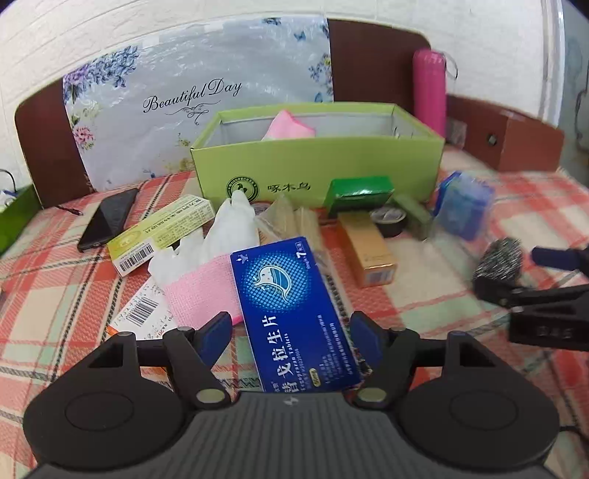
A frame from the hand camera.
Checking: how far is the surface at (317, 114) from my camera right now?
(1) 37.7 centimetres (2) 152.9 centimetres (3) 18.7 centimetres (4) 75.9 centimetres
(1)
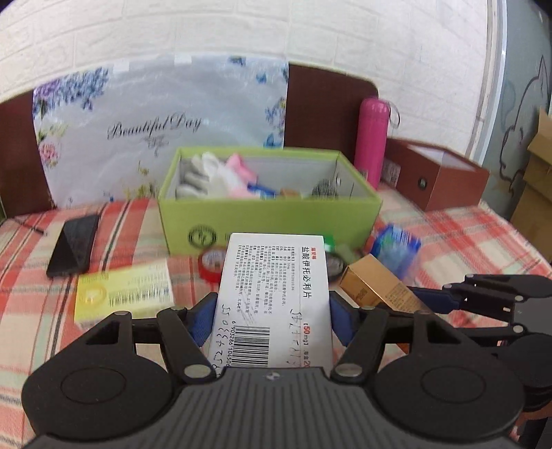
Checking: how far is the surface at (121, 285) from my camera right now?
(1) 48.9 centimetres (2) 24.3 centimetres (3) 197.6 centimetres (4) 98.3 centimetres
(2)
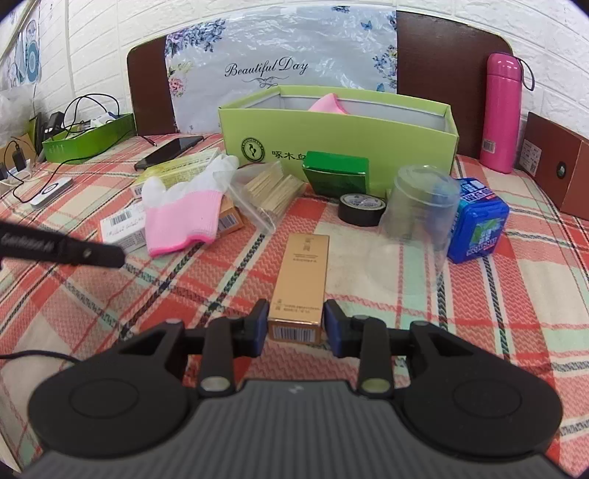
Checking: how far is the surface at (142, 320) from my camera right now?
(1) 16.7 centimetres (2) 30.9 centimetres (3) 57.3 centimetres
(1)
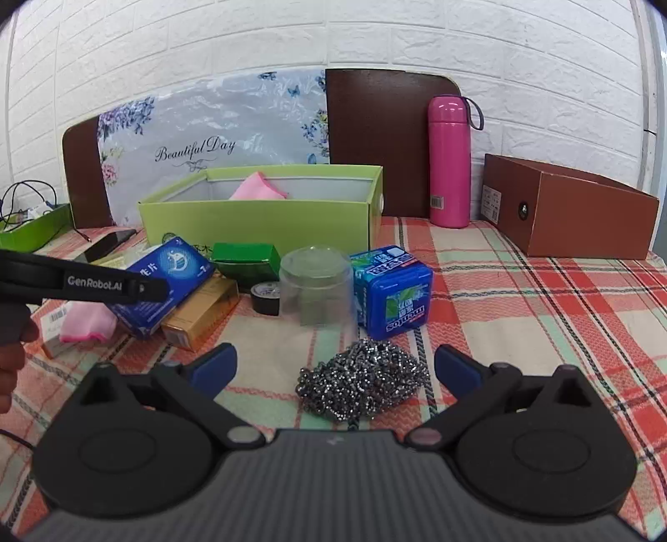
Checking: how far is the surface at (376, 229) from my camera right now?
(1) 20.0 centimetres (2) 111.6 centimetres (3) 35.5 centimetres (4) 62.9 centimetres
(3)
